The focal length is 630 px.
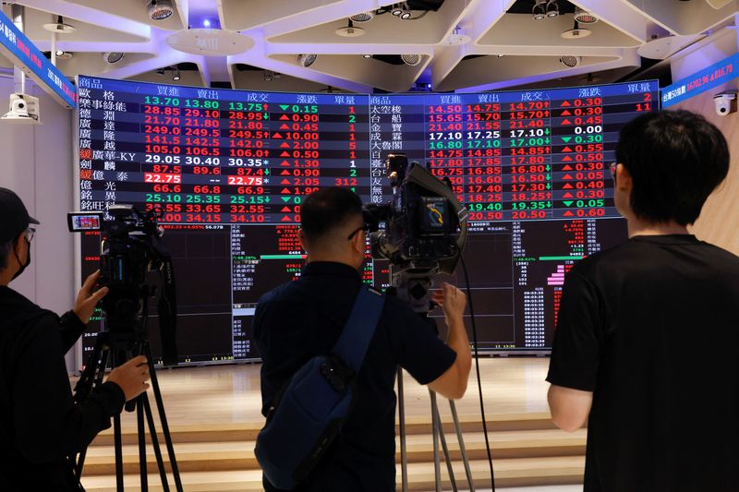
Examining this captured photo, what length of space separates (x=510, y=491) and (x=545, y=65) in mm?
4632

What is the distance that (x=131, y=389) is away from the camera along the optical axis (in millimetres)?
1729

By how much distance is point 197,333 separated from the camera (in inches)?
227

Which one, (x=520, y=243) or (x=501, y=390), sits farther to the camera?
(x=520, y=243)

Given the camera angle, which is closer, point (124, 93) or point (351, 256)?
point (351, 256)

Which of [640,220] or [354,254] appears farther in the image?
[354,254]

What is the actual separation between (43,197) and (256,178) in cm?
189

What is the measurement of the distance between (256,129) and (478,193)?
2242 mm

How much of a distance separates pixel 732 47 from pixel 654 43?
0.63 meters

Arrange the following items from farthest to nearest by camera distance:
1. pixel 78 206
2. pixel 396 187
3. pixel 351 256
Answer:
pixel 78 206
pixel 396 187
pixel 351 256

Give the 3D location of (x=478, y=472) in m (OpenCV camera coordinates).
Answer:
(0.64, 1.33, 3.72)

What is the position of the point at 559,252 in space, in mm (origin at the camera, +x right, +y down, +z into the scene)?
(1831, 62, 6090)

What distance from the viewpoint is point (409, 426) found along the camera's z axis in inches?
159

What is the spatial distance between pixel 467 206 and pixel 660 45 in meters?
2.22

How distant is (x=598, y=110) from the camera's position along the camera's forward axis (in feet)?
20.1

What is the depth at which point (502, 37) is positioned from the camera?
5688 millimetres

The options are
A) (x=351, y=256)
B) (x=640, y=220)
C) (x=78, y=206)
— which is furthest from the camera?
(x=78, y=206)

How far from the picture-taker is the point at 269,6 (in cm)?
495

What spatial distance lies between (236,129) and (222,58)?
0.76 metres

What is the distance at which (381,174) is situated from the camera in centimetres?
620

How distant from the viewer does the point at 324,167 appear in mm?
6133

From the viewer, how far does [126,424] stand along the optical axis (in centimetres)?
413

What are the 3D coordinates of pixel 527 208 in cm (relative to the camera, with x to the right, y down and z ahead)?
(154, -37, 614)
